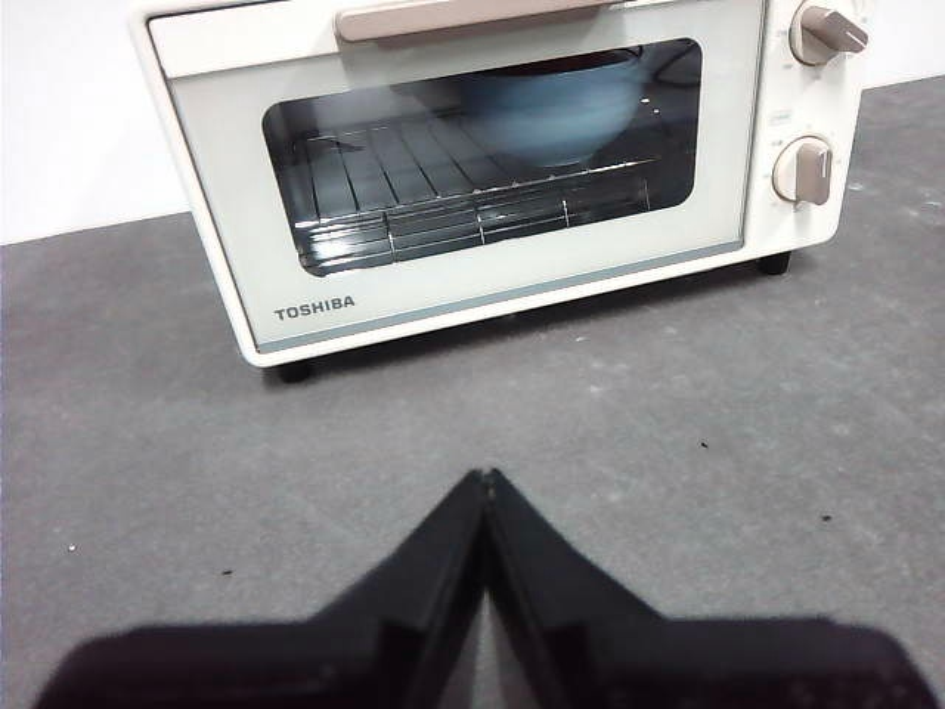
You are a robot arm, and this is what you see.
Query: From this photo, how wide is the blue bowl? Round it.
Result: 5 cm
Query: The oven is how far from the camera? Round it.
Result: 36 cm
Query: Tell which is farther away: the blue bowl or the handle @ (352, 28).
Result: The blue bowl
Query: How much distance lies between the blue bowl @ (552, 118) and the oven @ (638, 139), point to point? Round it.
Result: 5 cm
